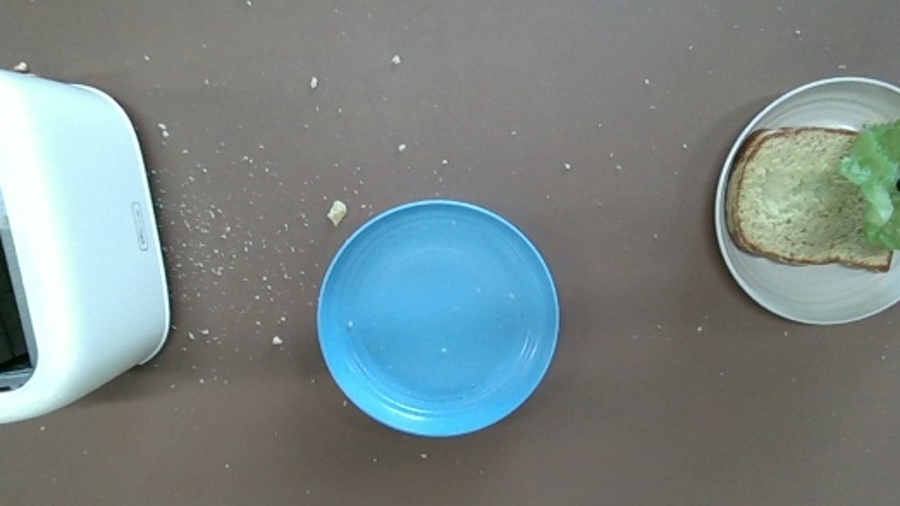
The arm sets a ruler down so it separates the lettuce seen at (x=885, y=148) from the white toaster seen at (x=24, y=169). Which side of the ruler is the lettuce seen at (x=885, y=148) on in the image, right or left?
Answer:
right
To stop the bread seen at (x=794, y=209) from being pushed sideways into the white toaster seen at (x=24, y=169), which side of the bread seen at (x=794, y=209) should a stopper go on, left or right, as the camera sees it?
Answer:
left
